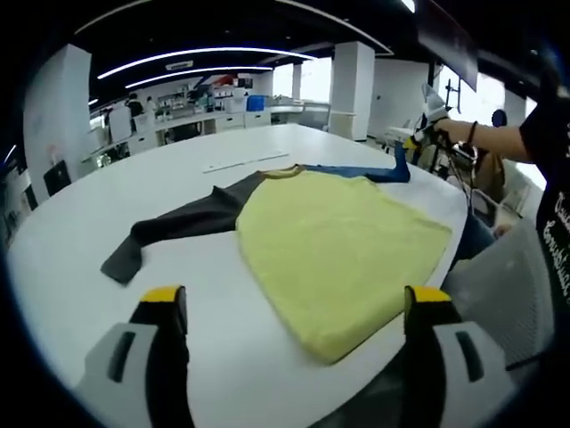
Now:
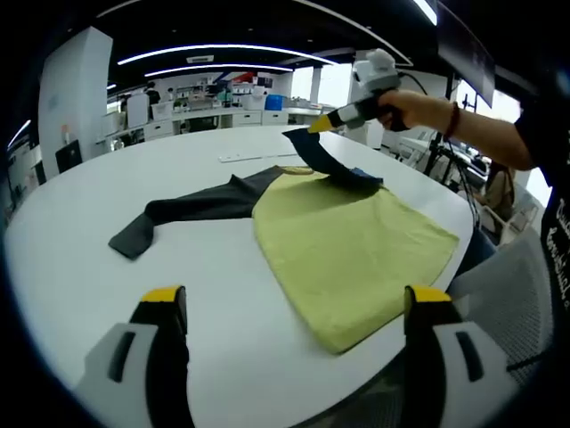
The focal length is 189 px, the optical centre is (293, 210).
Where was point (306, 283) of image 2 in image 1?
[295, 295]
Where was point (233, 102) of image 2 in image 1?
[216, 105]
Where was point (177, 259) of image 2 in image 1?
[167, 280]
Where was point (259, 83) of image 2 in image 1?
[240, 84]
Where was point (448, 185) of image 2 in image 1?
[437, 170]
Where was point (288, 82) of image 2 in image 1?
[268, 81]
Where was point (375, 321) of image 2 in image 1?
[368, 327]
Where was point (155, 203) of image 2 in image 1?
[140, 224]
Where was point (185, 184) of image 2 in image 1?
[169, 199]
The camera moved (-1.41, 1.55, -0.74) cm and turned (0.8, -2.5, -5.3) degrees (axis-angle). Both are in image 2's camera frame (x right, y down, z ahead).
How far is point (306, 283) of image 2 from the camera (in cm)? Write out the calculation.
Same point in image 1: (295, 295)
Lens distortion: too large to triangulate
Estimated depth ≈ 21.2 cm
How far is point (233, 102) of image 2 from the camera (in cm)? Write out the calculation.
Same point in image 1: (216, 105)
Lens distortion: too large to triangulate
Estimated depth ≈ 526.6 cm
